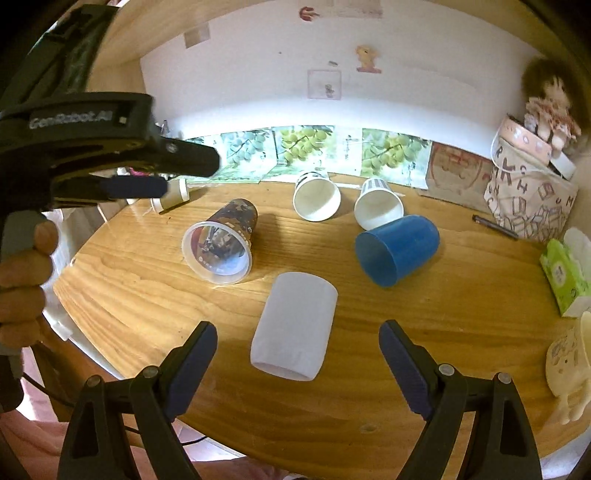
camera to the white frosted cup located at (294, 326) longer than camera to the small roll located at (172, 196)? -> No.
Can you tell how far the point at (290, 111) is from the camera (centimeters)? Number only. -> 43.2
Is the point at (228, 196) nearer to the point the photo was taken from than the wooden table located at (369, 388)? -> No.
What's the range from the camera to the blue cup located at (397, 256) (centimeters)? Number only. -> 22.2
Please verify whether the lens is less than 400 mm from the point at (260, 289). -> Yes.
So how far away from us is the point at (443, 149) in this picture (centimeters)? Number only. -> 37.7
